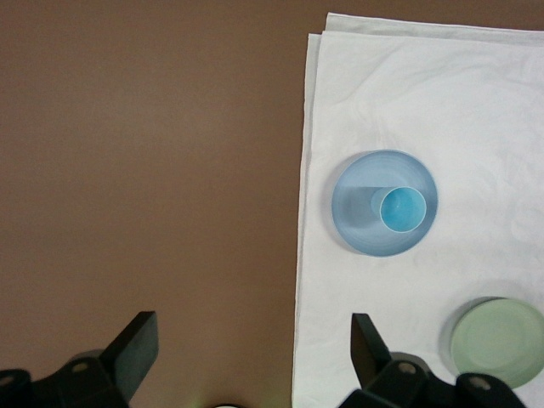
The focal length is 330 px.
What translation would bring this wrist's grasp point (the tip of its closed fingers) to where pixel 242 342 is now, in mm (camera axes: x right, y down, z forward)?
(-54, 208, 496)

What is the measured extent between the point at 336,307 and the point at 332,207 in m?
0.200

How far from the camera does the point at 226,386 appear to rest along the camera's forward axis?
2.213 feet

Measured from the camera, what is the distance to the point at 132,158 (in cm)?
60.6

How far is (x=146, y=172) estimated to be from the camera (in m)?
0.610

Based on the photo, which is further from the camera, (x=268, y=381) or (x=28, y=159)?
(x=268, y=381)

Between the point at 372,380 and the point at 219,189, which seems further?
the point at 219,189

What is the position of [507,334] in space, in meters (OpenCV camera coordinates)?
(0.471, 0.256, 0.659)

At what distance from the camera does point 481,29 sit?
1.886ft

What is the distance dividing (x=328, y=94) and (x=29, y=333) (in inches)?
29.35

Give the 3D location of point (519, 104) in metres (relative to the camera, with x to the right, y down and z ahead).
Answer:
(0.447, -0.187, 0.595)

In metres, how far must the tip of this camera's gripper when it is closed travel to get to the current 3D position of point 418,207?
0.464

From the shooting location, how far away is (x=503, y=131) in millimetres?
602

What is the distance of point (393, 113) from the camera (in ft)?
1.952

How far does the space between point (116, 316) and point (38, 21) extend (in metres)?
0.554

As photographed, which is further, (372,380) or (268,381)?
(268,381)

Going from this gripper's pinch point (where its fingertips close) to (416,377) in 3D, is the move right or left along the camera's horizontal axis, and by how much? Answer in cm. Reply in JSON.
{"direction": "right", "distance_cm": 5.4}

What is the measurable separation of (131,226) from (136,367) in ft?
1.777

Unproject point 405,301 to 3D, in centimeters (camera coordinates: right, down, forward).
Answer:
(25.8, 18.6, 65.0)

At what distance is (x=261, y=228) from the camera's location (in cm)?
62.6

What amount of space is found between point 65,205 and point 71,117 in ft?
0.534

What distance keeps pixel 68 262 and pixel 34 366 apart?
0.778 feet

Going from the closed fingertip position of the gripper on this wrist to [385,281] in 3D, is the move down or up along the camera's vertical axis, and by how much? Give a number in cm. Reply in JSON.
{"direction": "down", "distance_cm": 8.3}

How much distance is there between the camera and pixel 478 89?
591 mm

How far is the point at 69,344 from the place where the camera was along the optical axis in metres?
0.659
